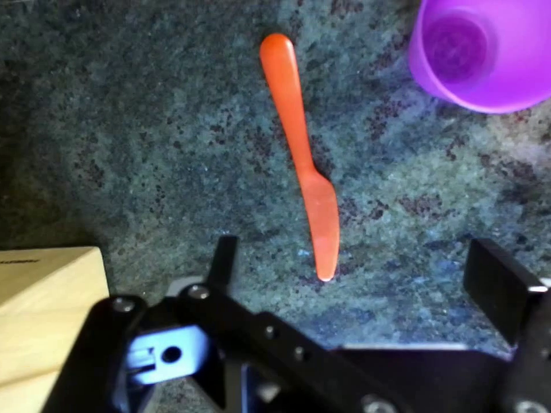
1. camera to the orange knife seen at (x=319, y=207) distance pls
29.9 cm.
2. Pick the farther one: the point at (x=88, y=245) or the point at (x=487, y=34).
The point at (x=88, y=245).
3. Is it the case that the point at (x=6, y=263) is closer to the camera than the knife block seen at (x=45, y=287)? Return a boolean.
False
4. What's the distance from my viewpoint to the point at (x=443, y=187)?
28.9 cm.
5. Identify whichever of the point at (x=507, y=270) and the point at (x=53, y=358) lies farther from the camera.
The point at (x=53, y=358).
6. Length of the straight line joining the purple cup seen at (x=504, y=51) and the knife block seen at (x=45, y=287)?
31.5 cm.
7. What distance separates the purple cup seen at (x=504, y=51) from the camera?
25.8 cm.
